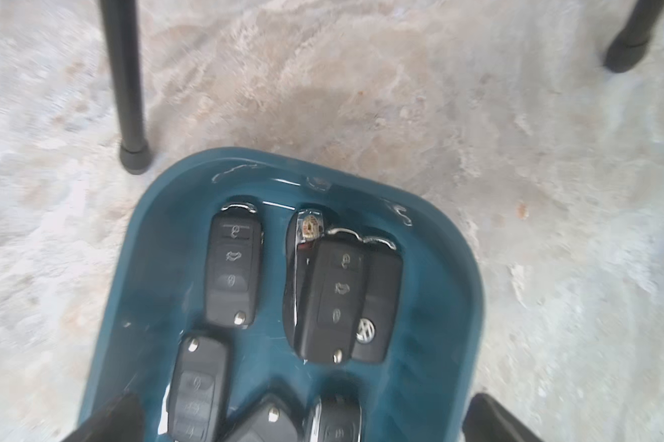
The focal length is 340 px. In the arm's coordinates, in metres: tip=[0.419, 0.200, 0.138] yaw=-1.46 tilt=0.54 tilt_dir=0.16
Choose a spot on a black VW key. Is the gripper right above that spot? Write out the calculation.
Black VW key: at (332, 295)
Spot straight below the gripper: (308, 323)
Offset right in the image ≈ 0.013 m
Offset up in the image ≈ 0.015 m
Image right, in the arm's axes = (cos(yaw), sin(yaw)) = (cos(-1.46), sin(-1.46)) = (0.111, -0.994)
Image up, in the arm's axes = (-sin(yaw), cos(yaw)) = (0.994, 0.111)
Move = offset right · image right + offset up · image up = 0.013 · (0.111, -0.994) + 0.015 · (0.994, 0.111) = (0.016, -0.011) m
Goal = tip + move = (0.419, 0.200) + (0.016, -0.011) = (0.435, 0.189) m
Distance to move = √(0.016² + (-0.011)²) = 0.019 m
Lined up (within 0.02 m)? 0.019 < 0.02, so yes
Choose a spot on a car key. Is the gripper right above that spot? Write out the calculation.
Car key: at (201, 369)
Spot straight below the gripper: (308, 323)
Offset right in the image ≈ -0.065 m
Offset up in the image ≈ -0.031 m
Image right, in the arm's axes = (cos(yaw), sin(yaw)) = (cos(-1.46), sin(-1.46)) = (0.111, -0.994)
Image up, in the arm's axes = (-sin(yaw), cos(yaw)) = (0.994, 0.111)
Move = offset right · image right + offset up · image up = -0.065 · (0.111, -0.994) + (-0.031) · (0.994, 0.111) = (-0.038, 0.061) m
Goal = tip + move = (0.419, 0.200) + (-0.038, 0.061) = (0.381, 0.261) m
Distance to move = √((-0.038)² + 0.061²) = 0.072 m
Lined up (within 0.02 m)? 0.072 ≥ 0.02, so no
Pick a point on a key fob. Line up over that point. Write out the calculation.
Key fob: at (262, 438)
Spot straight below the gripper: (308, 323)
Offset right in the image ≈ -0.028 m
Offset up in the image ≈ -0.068 m
Image right, in the arm's axes = (cos(yaw), sin(yaw)) = (cos(-1.46), sin(-1.46)) = (0.111, -0.994)
Image up, in the arm's axes = (-sin(yaw), cos(yaw)) = (0.994, 0.111)
Move = offset right · image right + offset up · image up = -0.028 · (0.111, -0.994) + (-0.068) · (0.994, 0.111) = (-0.071, 0.020) m
Goal = tip + move = (0.419, 0.200) + (-0.071, 0.020) = (0.348, 0.220) m
Distance to move = √((-0.071)² + 0.020²) = 0.074 m
Lined up to begin with (within 0.02 m)? 0.074 ≥ 0.02, so no
